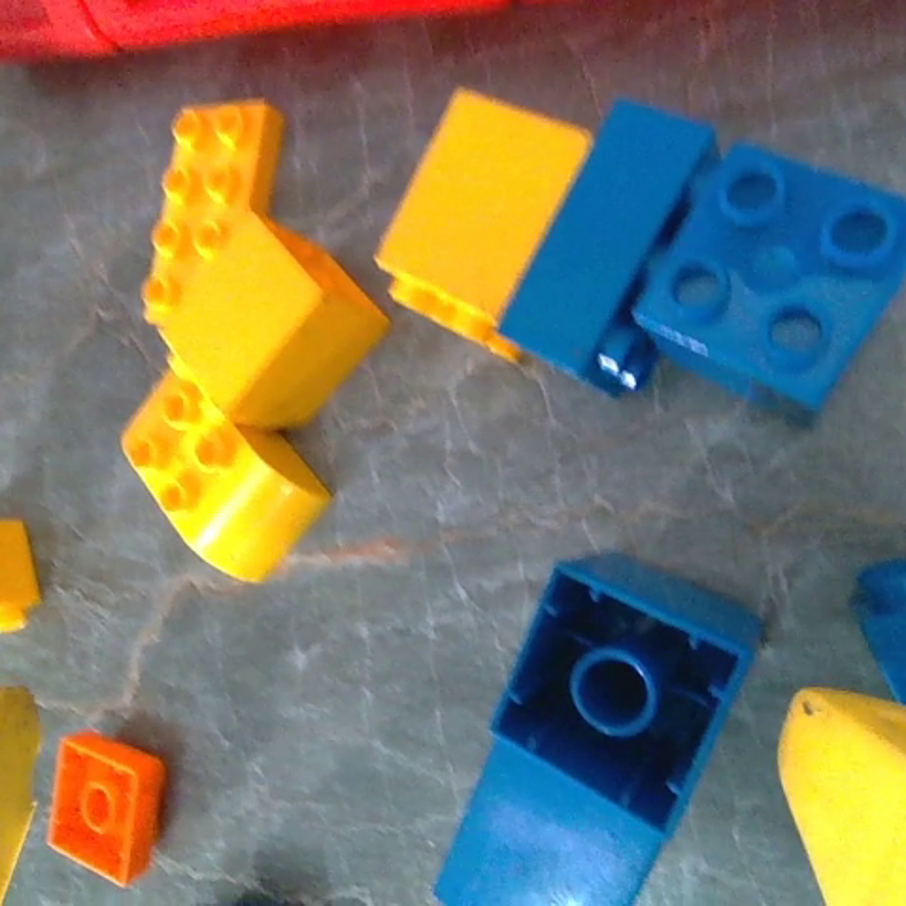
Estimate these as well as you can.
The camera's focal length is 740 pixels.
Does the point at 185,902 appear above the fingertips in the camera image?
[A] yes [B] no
B

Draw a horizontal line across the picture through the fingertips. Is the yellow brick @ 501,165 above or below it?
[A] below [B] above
B

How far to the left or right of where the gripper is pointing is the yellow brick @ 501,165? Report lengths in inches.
right 0.7 in

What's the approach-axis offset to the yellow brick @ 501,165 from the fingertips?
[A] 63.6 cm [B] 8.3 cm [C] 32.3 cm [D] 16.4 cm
B

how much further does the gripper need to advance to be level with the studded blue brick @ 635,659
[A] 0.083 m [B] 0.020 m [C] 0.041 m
B

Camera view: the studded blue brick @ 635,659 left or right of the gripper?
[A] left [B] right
B

